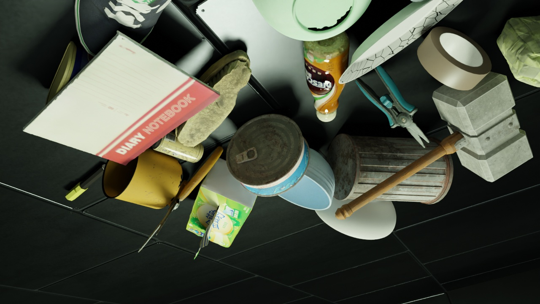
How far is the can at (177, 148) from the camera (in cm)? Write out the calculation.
Opposite edges: (158, 140), (202, 155)
Physical size across the line of sight ≈ 7.8 cm
Size in pixels = √((202 − 158)² + (155 − 140)²) = 46 px
Focal length ≈ 390 px
Depth = focal length × physical size ÷ size in pixels = 390 × 7.8 ÷ 46 = 66.1 cm
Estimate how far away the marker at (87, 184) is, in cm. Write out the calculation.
Opposite edges: (66, 199), (105, 166)
Physical size across the line of sight ≈ 9.5 cm
Size in pixels = √((105 − 66)² + (199 − 166)²) = 51 px
Depth = focal length × physical size ÷ size in pixels = 390 × 9.5 ÷ 51 = 72.6 cm
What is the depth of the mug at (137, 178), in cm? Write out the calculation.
Opposite edges: (102, 178), (182, 178)
Physical size across the line of sight ≈ 13.6 cm
Size in pixels = 182 − 102 = 80 px
Depth = focal length × physical size ÷ size in pixels = 390 × 13.6 ÷ 80 = 66.3 cm
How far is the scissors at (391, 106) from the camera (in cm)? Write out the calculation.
Opposite edges: (355, 80), (424, 146)
Physical size across the line of sight ≈ 14.5 cm
Size in pixels = √((424 − 355)² + (146 − 80)²) = 95 px
Depth = focal length × physical size ÷ size in pixels = 390 × 14.5 ÷ 95 = 59.5 cm
